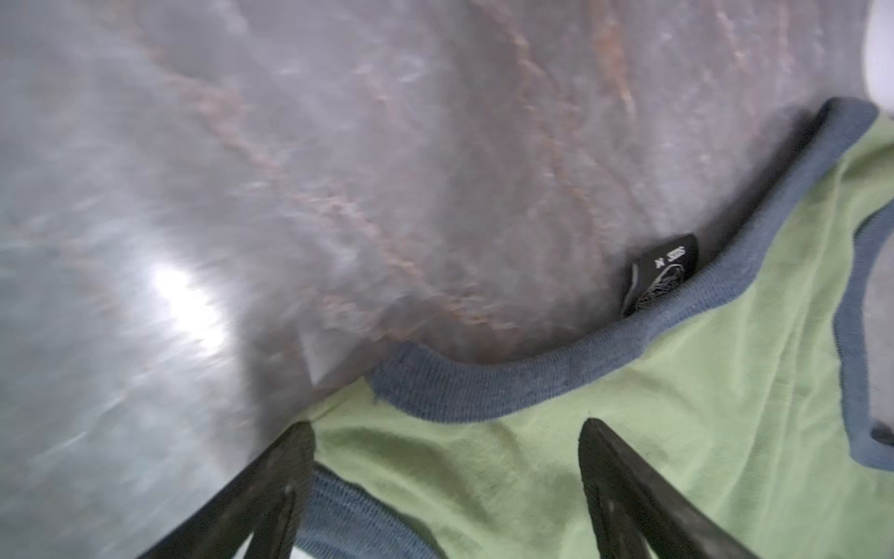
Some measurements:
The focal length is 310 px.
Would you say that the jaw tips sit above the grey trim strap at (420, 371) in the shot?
No.
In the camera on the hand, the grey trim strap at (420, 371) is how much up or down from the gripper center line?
Around 13mm up, I think.
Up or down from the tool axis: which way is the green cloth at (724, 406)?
It's down in the gripper's frame.
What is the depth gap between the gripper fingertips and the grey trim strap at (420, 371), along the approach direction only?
That'd be 16mm.
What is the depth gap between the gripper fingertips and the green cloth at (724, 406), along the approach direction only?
Roughly 44mm ahead of the tips.
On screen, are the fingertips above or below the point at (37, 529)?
The fingertips appear above the point at (37, 529) in the picture.
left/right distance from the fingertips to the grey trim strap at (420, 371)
I'd say 7mm to the left.
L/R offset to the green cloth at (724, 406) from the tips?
Probably 136mm to the right.
